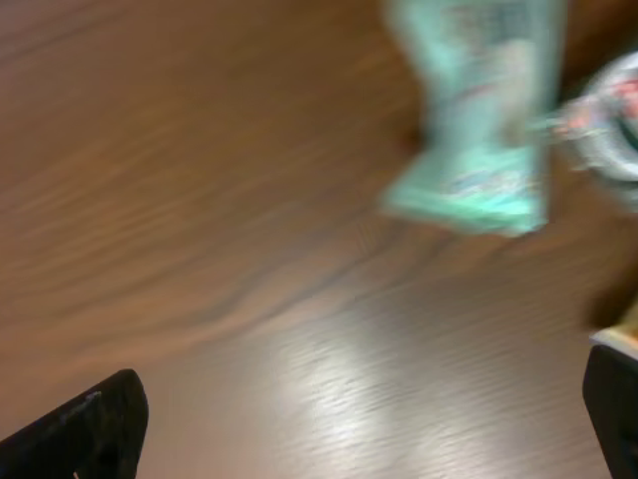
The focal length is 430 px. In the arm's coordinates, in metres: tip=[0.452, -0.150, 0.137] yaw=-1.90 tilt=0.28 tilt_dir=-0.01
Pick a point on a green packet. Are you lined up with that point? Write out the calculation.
Green packet: pixel (480, 44)
Spot straight below the gripper: (377, 255)
Error right in the image ≈ 0.047 m
Error up in the image ≈ 0.105 m
Image right, in the arm's axes = (cos(yaw), sin(yaw)) = (cos(-1.90), sin(-1.90)) = (-0.323, -0.946)
Image up, in the arm's axes = (-sin(yaw), cos(yaw)) = (0.946, -0.323)
Move = error right × image right + error up × image up = 0.047 × (-0.323, -0.946) + 0.105 × (0.946, -0.323) = (0.084, -0.078) m
Goal = tip + move = (0.452, -0.150) + (0.084, -0.078) = (0.536, -0.228) m
Distance to move = √(0.084² + (-0.078)²) = 0.115 m
Lined up (within 0.02 m)? 0.115 ≥ 0.02, so no
